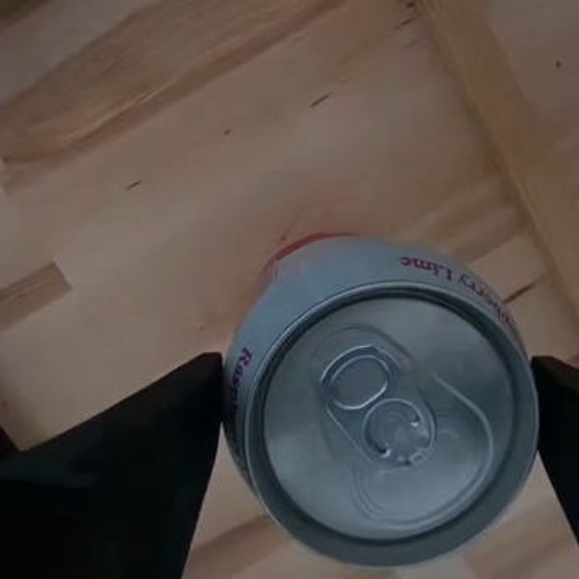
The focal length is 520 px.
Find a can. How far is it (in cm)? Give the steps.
Location: (383, 404)
Edge pixels: (226, 398), (536, 405)
Size in pixels = sqrt((536 - 226)^2 + (405 - 398)^2) = 310 px
Physical size ≈ 5.7 cm
Depth = focal length * physical size / size in pixels = 520 * 5.7 / 310 = 9.6 cm
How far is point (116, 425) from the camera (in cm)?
7.2
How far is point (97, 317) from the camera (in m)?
0.196
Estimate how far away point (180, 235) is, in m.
0.195
